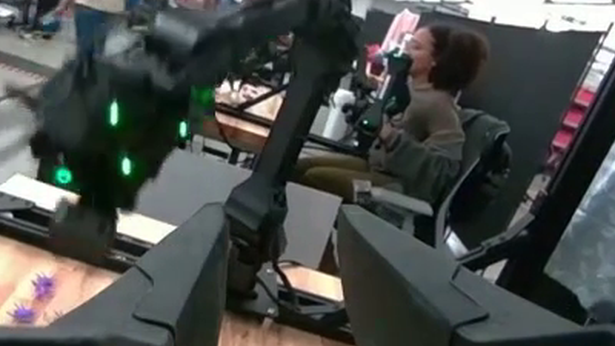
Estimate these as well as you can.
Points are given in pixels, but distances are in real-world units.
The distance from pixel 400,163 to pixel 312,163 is 1.1 ft.
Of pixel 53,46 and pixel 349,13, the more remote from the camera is pixel 53,46.
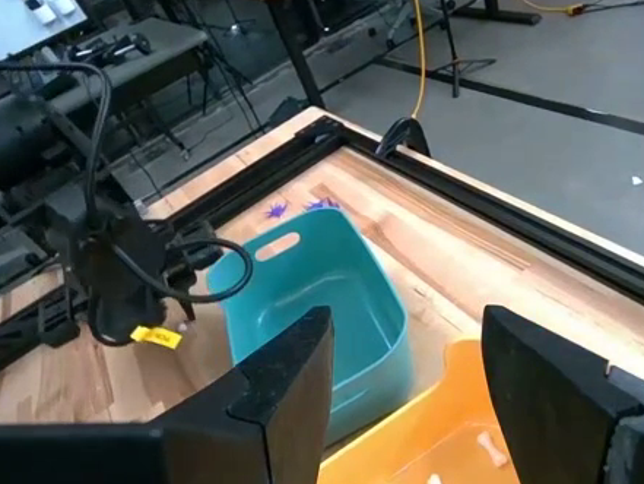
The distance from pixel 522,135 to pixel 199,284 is 6.0 ft.
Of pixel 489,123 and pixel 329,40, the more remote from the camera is pixel 329,40.
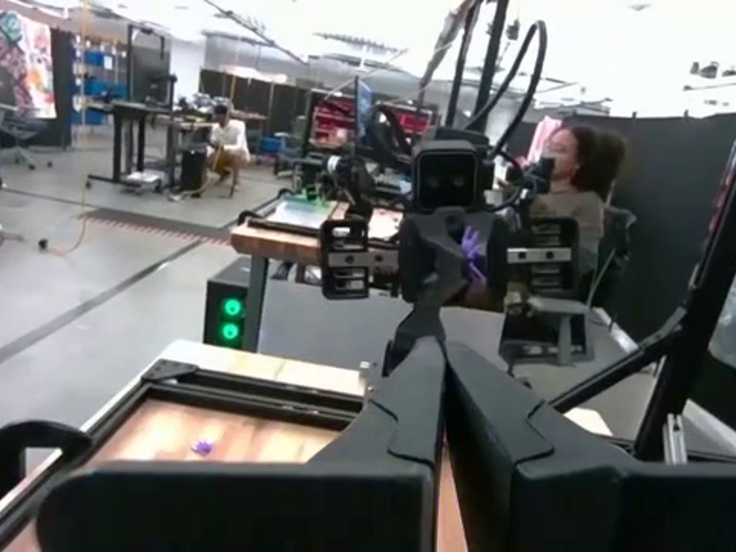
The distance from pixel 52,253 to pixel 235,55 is 9.3 ft.
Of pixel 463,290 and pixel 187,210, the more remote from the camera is pixel 187,210.
